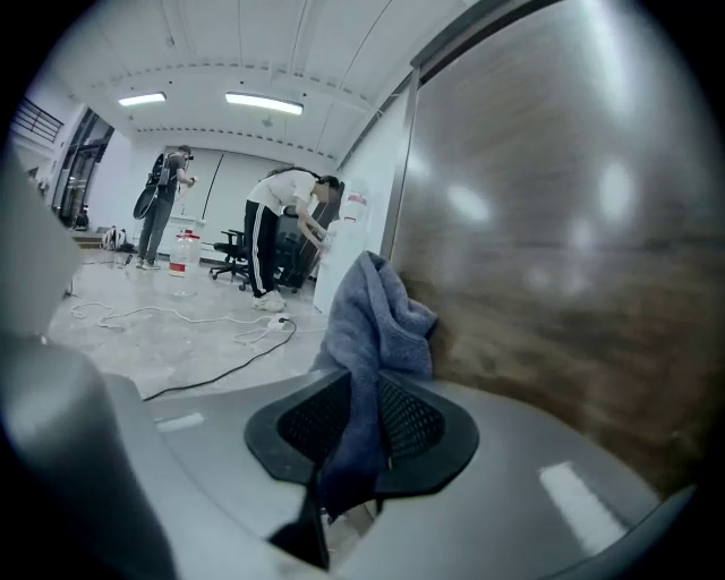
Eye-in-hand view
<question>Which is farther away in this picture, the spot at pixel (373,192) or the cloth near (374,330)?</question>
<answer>The more distant is the spot at pixel (373,192).</answer>
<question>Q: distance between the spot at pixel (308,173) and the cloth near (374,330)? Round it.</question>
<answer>The distance is about 135 cm.</answer>
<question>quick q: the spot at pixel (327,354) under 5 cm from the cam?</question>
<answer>No.</answer>
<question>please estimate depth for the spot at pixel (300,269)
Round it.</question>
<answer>It's roughly 223 cm from the lens.</answer>
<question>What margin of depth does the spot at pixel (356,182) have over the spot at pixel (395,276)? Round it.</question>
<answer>It's 125 cm deeper.</answer>
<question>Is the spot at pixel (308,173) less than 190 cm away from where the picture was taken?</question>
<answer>Yes.</answer>
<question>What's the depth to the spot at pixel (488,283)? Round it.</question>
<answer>It's 6 cm away.</answer>
